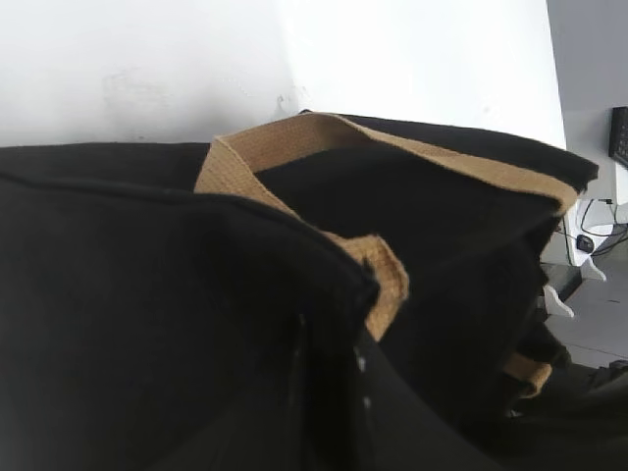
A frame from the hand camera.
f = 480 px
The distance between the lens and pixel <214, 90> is 30.7 cm.
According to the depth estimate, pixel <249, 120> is 32.4 cm from the camera.
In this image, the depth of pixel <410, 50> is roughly 40.9 cm.
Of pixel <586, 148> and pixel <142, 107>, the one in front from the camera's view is pixel <142, 107>.
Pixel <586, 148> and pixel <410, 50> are 80.2 cm apart.
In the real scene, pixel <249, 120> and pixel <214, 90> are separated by 3.0 cm, point to point.
